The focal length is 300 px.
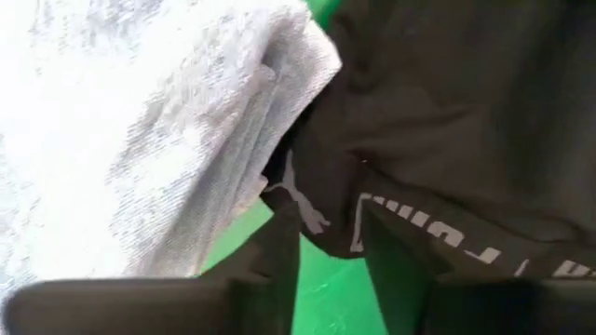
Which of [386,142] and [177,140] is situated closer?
[177,140]

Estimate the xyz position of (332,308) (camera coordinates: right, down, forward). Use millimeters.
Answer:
(23, 87, 187)

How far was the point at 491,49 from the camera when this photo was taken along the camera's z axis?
0.417ft

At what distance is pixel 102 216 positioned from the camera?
90mm

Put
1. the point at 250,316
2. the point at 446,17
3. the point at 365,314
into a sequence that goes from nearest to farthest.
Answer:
the point at 250,316
the point at 446,17
the point at 365,314

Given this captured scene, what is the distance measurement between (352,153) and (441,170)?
0.045m

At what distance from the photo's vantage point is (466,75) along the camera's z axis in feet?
0.428

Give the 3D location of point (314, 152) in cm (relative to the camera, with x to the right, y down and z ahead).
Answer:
(0.8, -0.7, 13.6)

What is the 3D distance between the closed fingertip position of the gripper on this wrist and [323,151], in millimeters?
37

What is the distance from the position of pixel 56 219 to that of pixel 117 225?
26 millimetres

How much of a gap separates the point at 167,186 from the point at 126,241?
0.066ft

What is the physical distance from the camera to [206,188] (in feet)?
0.348

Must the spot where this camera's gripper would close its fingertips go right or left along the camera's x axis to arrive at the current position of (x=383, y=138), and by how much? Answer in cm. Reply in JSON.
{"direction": "right", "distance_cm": 2.8}

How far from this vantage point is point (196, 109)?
8.0 centimetres

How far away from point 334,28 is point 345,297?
0.490ft

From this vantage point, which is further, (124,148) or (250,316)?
(124,148)

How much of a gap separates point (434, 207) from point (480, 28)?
81 mm

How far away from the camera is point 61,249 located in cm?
9.5

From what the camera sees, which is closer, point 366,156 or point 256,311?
point 256,311

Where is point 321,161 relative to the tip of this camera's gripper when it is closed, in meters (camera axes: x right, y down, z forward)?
(0.001, -0.021, 0.028)

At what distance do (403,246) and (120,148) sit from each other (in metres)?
0.082

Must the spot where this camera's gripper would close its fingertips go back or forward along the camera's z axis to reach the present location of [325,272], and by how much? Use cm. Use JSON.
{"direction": "forward", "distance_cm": 6.4}

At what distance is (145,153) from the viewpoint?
0.089m

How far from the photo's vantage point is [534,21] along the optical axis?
12.3cm

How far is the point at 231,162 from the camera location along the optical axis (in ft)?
0.354

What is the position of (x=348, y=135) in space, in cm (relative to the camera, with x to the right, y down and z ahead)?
(2.3, -1.4, 13.4)

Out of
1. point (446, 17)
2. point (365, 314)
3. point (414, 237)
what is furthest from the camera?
point (365, 314)
